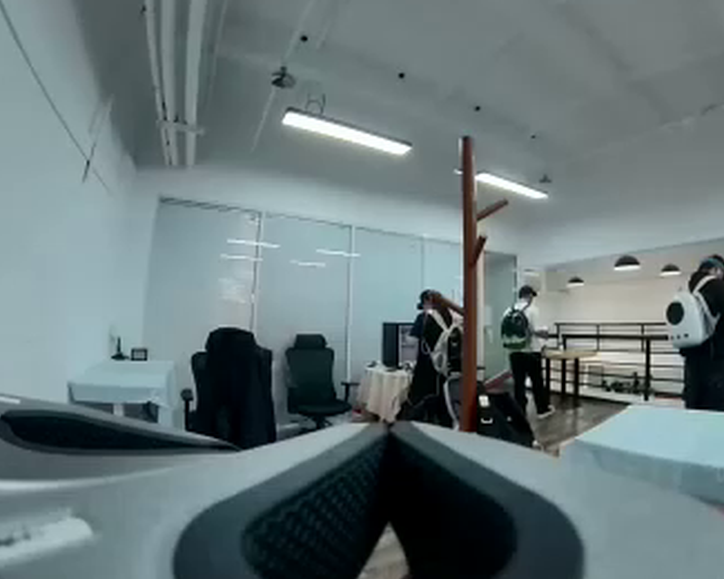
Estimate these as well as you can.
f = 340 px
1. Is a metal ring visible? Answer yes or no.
No.
